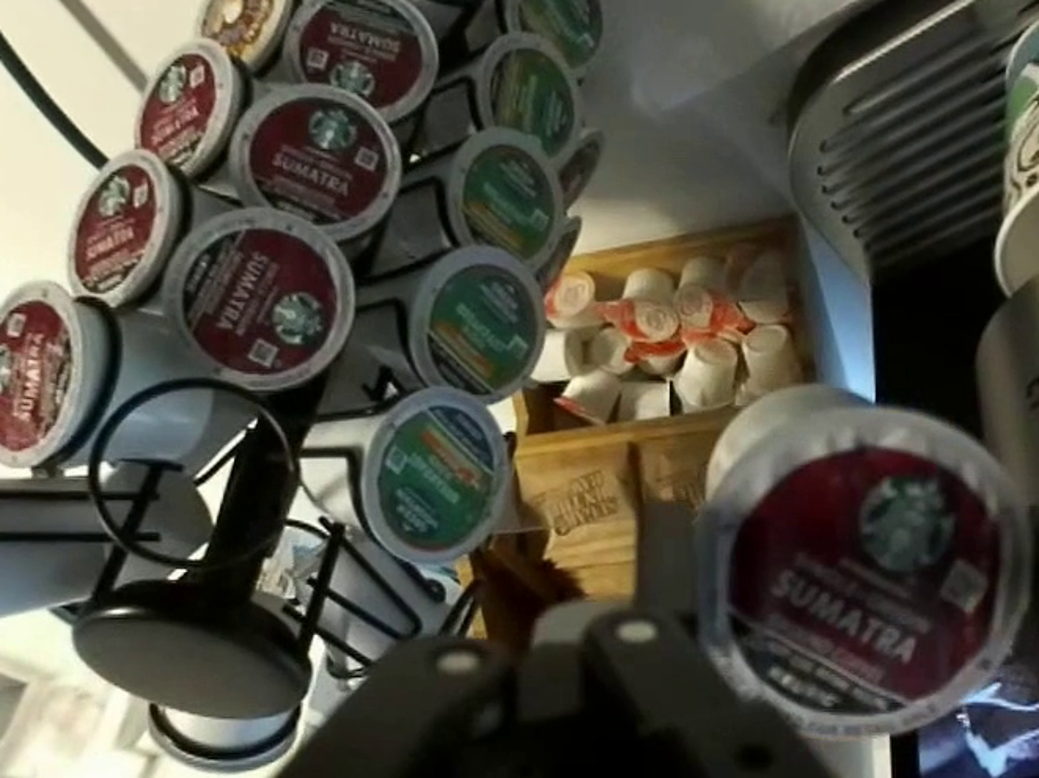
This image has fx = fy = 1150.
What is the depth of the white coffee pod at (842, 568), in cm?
15.4
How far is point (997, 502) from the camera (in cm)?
15.3
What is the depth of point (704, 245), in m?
0.603
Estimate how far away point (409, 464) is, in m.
0.316
